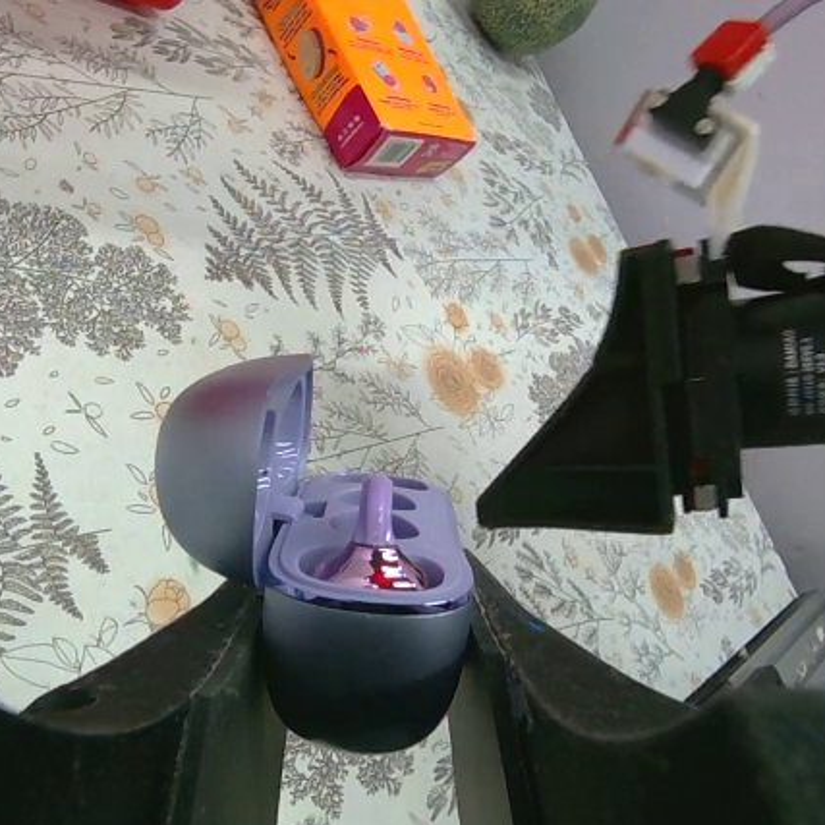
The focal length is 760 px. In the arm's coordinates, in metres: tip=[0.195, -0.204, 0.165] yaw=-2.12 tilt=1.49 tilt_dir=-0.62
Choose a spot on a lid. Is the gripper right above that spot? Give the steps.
Lid: at (232, 435)
Where the gripper would land: (68, 715)
Gap right in the picture: about -0.053 m (as if seen from straight overhead; perspective puts the point's pixel right of the landing spot)
Gap up in the picture: about -0.016 m (as if seen from straight overhead; perspective puts the point's pixel above the landing spot)
Picture right, in the arm's axes = (cos(yaw), sin(yaw)) = (cos(-2.12), sin(-2.12)) = (-0.522, -0.853)
Picture up, in the arm's axes = (-sin(yaw), cos(yaw)) = (0.853, -0.522)
Move = gap right * picture right + gap up * picture up = -0.053 * (-0.522, -0.853) + (-0.016) * (0.853, -0.522) = (0.014, 0.054) m
New position = tip + move = (0.195, -0.204) + (0.014, 0.054) = (0.209, -0.150) m
Length of the move = sqrt(0.014^2 + 0.054^2) = 0.056 m
Lined up (within 0.02 m)? 0.056 >= 0.02, so no
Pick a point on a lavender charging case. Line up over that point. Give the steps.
Lavender charging case: at (362, 661)
Where the gripper would land: (68, 715)
Gap right in the picture: about -0.031 m (as if seen from straight overhead; perspective puts the point's pixel right of the landing spot)
Gap up in the picture: about -0.036 m (as if seen from straight overhead; perspective puts the point's pixel above the landing spot)
Picture right, in the arm's axes = (cos(yaw), sin(yaw)) = (cos(-2.12), sin(-2.12)) = (-0.522, -0.853)
Picture up, in the arm's axes = (-sin(yaw), cos(yaw)) = (0.853, -0.522)
Move = gap right * picture right + gap up * picture up = -0.031 * (-0.522, -0.853) + (-0.036) * (0.853, -0.522) = (-0.015, 0.045) m
New position = tip + move = (0.195, -0.204) + (-0.015, 0.045) = (0.180, -0.159) m
Length of the move = sqrt((-0.015)^2 + 0.045^2) = 0.047 m
Lined up before the move (within 0.02 m)? 0.047 >= 0.02, so no
